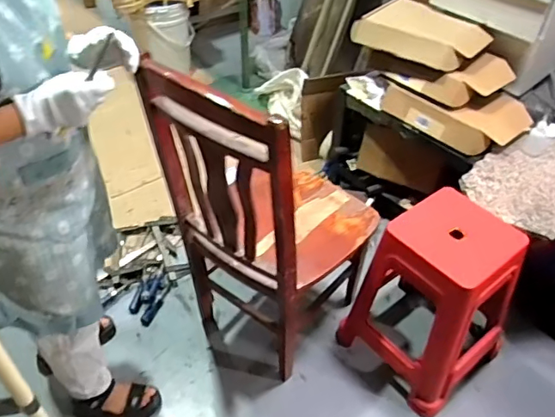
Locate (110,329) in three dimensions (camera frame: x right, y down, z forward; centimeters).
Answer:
(-50.9, 37.0, 160.1)

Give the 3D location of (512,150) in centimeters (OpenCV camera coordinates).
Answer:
(70.6, -17.5, 153.6)

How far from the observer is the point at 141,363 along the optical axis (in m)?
1.551

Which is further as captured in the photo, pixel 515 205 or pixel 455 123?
pixel 455 123

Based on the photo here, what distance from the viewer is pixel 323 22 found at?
7.511 feet

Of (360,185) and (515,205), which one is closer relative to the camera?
(515,205)

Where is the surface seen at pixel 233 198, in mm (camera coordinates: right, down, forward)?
(-92, -21, 1088)

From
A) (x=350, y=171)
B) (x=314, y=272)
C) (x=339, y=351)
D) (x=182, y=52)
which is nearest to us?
(x=314, y=272)

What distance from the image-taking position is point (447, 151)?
1.636 meters

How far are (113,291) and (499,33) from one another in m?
1.491

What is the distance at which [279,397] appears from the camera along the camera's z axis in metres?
1.423

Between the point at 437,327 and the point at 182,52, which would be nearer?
the point at 437,327

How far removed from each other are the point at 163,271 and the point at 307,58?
1.232 metres

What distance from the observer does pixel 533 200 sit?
1.396m

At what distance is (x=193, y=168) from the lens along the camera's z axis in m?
1.110

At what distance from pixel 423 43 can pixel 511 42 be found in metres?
0.275

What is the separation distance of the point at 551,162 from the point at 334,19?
1115mm

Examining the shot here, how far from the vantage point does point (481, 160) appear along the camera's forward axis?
152.6 centimetres

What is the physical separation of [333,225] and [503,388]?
27.39 inches

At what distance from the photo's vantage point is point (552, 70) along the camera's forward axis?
186.4 cm

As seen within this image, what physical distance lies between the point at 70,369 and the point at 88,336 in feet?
0.351

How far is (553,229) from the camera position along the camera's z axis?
51.65 inches

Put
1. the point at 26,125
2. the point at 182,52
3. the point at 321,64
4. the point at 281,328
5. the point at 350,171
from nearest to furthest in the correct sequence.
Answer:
the point at 26,125
the point at 281,328
the point at 350,171
the point at 321,64
the point at 182,52
